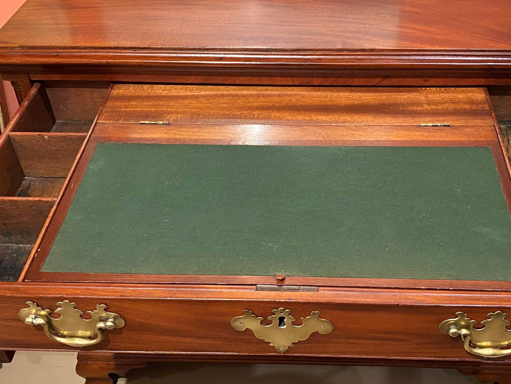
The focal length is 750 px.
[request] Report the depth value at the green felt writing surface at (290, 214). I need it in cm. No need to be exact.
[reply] Somewhere near 88 cm.
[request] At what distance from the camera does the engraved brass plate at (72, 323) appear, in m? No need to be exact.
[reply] Its depth is about 0.82 m.
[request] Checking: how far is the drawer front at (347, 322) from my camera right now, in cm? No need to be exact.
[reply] I'd estimate 81 cm.
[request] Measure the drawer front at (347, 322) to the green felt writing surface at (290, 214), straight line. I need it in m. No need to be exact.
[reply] About 0.14 m apart.
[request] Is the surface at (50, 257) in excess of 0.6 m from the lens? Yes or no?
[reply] yes
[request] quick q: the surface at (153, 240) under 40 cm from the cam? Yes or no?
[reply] no
